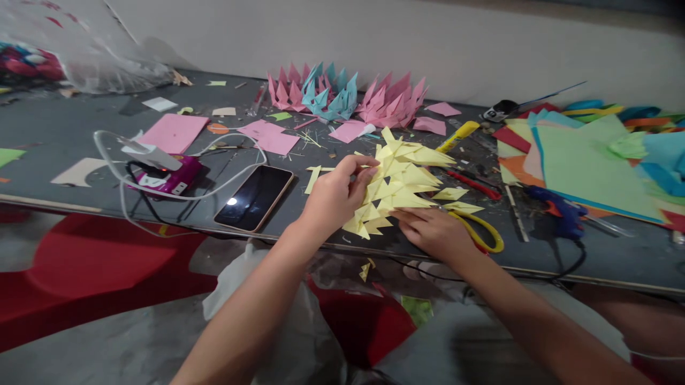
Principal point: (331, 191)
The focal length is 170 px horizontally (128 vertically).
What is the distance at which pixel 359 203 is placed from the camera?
18.6 cm

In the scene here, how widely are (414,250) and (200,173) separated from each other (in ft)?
1.355

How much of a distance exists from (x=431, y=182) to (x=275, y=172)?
0.257 m

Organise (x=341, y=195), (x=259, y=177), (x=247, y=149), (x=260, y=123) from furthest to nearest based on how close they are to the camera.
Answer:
(x=260, y=123), (x=247, y=149), (x=259, y=177), (x=341, y=195)

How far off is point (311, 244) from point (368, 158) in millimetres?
135

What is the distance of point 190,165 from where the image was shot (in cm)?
29.8

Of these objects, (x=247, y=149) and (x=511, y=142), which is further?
(x=511, y=142)

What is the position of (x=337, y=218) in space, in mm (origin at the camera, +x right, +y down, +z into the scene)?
(6, 38, 179)

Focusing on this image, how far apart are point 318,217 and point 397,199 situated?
0.321 feet

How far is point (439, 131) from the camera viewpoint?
442mm

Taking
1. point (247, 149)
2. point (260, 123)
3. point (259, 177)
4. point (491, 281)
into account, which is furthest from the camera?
point (260, 123)

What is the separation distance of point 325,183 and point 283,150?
24.4 centimetres

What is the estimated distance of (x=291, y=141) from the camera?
1.250 ft

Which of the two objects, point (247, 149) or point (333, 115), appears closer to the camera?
point (247, 149)

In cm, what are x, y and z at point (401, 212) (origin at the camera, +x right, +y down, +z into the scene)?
(10.7, 4.2, 25.9)

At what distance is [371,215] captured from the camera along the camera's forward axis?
203 millimetres

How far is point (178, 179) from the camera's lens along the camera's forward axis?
10.86 inches

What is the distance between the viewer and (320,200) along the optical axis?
0.175 m

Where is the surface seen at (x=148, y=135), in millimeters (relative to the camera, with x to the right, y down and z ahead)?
(-377, -153, 349)

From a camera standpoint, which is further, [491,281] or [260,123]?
[260,123]

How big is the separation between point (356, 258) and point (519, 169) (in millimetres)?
793

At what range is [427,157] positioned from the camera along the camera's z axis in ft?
0.662

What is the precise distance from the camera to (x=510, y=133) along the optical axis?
0.456 metres
